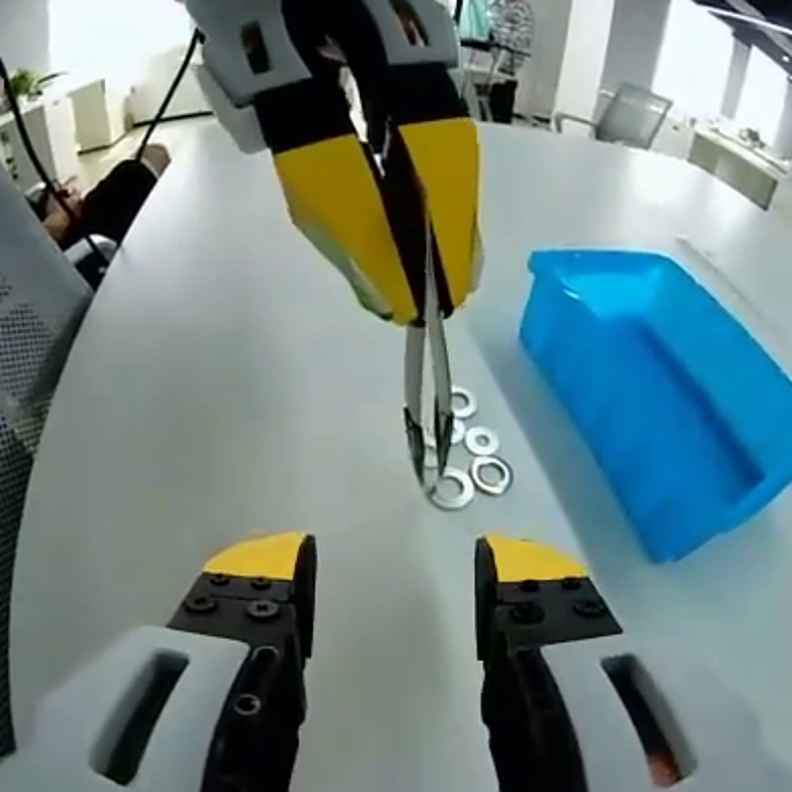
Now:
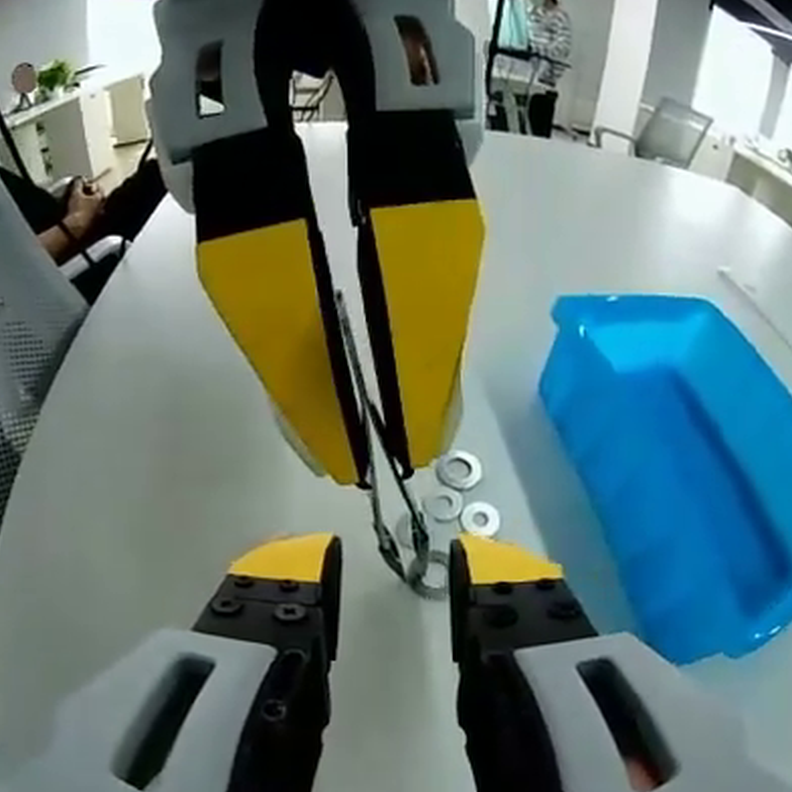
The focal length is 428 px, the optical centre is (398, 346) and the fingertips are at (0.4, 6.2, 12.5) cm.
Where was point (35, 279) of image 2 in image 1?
[41, 263]
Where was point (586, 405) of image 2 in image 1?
[564, 342]
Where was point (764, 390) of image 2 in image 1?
[722, 328]
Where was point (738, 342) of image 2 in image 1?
[695, 289]
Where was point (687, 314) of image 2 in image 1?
[646, 267]
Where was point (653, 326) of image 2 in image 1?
[617, 278]
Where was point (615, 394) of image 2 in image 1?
[588, 335]
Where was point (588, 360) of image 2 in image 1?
[564, 305]
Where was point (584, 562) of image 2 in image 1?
[577, 473]
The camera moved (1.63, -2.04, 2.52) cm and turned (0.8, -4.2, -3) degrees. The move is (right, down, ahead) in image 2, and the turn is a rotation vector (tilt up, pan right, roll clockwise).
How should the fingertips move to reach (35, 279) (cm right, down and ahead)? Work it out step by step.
Same point in image 1: (41, 263)
Lens distortion: too large to triangulate
Depth by eye ≈ 19.5 cm
Right of the camera ≈ -22.9 cm
Down from the camera ≈ -4.2 cm
From the fingertips = (right, down, depth) - fingertips = (-22.9, -4.2, 19.5) - (0.4, 6.2, 12.5) = (-23.3, -10.4, 7.0) cm
Would closing now pinch that exact spot? no
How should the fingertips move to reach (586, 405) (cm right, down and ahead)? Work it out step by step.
Same point in image 1: (564, 342)
Lens distortion: too large to triangulate
Depth by eye ≈ 16.7 cm
Right of the camera ≈ 8.0 cm
Down from the camera ≈ 2.5 cm
From the fingertips = (right, down, depth) - fingertips = (8.0, 2.5, 16.7) - (0.4, 6.2, 12.5) = (7.6, -3.7, 4.2) cm
Would closing now pinch that exact spot? no
